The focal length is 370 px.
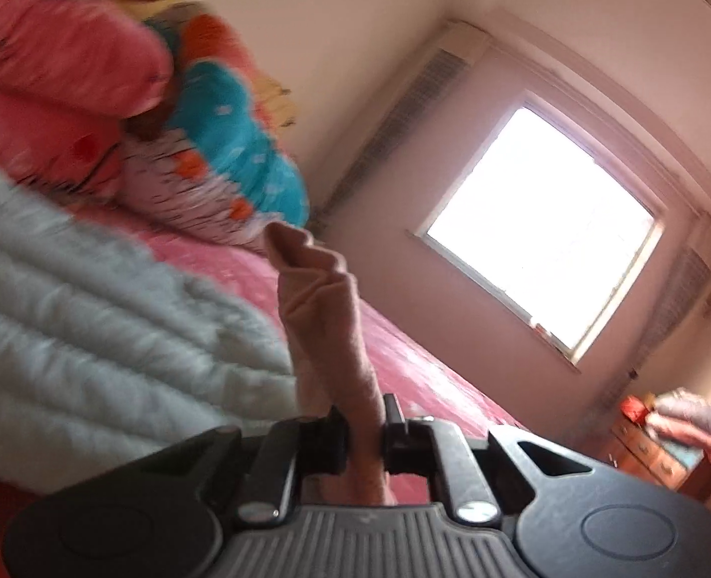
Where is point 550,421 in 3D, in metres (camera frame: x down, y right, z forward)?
(0.806, 1.216, 1.991)

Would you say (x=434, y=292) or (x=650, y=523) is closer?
(x=650, y=523)

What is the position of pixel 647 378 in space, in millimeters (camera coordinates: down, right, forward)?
(524, 1822, 1758)

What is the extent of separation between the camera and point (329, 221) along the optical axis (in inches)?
96.22

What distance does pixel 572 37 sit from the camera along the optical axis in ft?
5.35

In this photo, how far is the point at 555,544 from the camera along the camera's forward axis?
0.04 m

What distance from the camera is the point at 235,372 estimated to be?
0.27m

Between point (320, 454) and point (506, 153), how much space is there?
2508 mm

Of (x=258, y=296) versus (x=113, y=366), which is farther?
(x=258, y=296)

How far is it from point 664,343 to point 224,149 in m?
2.51

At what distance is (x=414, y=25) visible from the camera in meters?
2.02

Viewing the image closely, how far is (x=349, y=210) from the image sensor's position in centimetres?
242.0

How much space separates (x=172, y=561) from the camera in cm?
4.1

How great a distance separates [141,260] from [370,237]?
2.12m

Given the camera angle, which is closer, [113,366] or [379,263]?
[113,366]

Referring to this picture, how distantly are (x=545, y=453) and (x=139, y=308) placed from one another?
262 millimetres

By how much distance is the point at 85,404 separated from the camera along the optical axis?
6.03 inches

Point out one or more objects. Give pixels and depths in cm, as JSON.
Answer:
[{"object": "quilted pink garment", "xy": [328, 325], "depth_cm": 10.5}]
